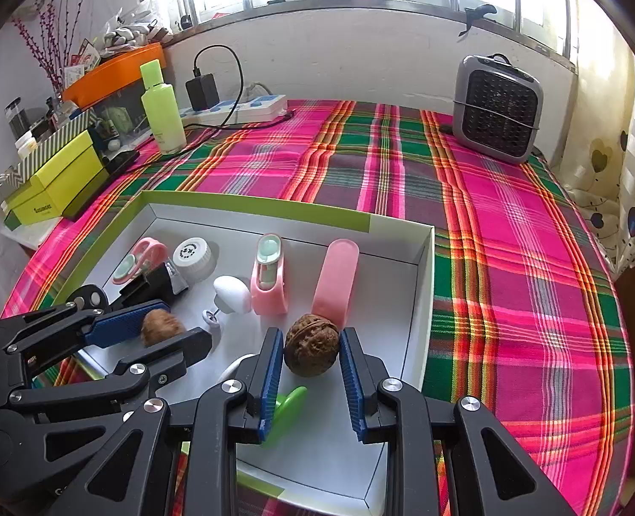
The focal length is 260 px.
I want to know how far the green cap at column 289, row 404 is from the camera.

9.0 centimetres.

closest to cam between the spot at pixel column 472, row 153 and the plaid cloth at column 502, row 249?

The plaid cloth at column 502, row 249.

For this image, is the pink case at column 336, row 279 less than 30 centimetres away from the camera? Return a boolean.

True

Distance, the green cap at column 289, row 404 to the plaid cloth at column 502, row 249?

18.9 centimetres.

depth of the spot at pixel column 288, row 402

8.9 centimetres.

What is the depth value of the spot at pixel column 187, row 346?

11.1 centimetres.

